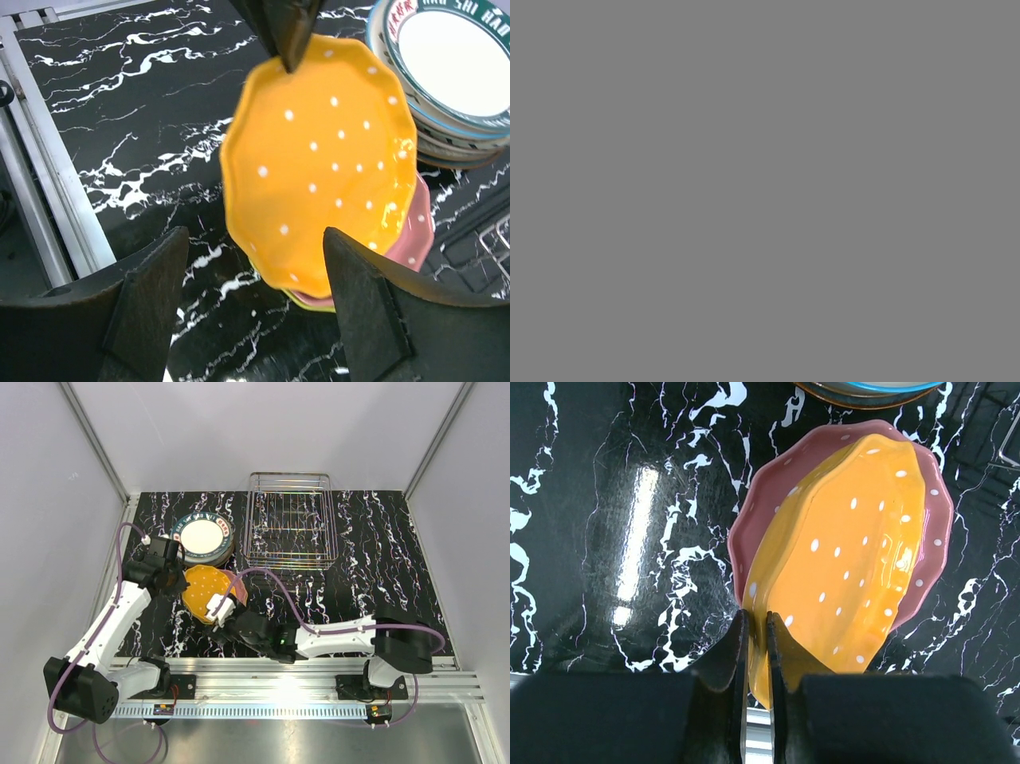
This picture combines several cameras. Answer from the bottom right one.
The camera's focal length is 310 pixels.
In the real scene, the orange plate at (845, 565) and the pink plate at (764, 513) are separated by 3.0 inches, point to point.
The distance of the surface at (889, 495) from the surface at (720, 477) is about 5.2 inches.
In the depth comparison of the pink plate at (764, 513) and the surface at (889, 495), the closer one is the surface at (889, 495).
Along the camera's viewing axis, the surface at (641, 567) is 10.6 inches out.
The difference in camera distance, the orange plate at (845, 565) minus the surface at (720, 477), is -2.3 inches.
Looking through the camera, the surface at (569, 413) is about 8.9 inches away.
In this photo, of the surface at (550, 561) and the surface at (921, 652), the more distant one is the surface at (921, 652).
